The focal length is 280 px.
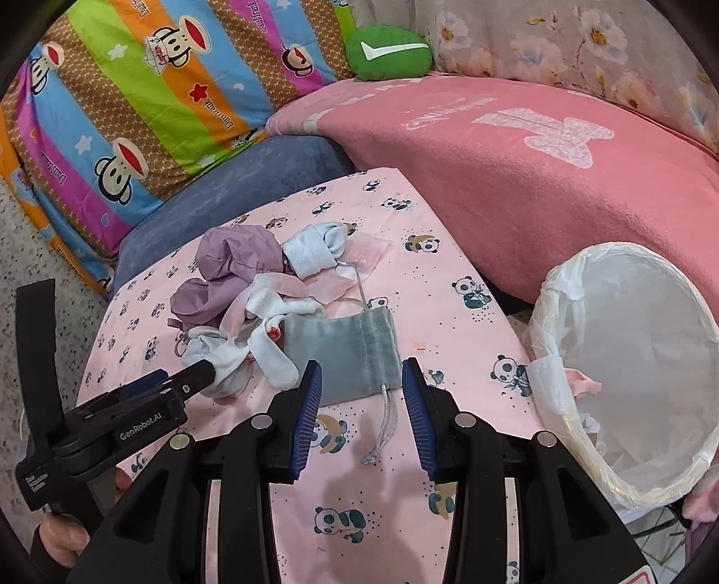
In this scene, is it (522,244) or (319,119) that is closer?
(522,244)

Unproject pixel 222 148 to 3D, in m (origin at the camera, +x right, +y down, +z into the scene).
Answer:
(-0.492, -0.545, 0.788)

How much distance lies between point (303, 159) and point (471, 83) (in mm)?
572

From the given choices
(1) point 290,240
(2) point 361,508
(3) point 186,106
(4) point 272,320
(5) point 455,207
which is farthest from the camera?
(3) point 186,106

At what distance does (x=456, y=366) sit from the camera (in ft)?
0.61

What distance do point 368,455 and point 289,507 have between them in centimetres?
7.0

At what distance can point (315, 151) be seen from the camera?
2.108 ft

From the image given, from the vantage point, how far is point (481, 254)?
432 millimetres

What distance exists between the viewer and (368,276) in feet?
0.87

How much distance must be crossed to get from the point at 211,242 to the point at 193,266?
19.6cm

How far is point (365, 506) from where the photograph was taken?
0.468 feet

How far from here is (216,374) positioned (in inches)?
7.38

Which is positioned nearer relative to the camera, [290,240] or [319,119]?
[290,240]

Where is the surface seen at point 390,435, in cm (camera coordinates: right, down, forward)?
(1.9, 8.8, 16.9)

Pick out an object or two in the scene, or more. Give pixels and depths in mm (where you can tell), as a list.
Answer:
- white bin (629, 360)
- grey pouch (346, 351): 212 mm

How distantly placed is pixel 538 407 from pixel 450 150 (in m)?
0.36

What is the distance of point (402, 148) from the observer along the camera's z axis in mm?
439

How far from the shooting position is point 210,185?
702 mm
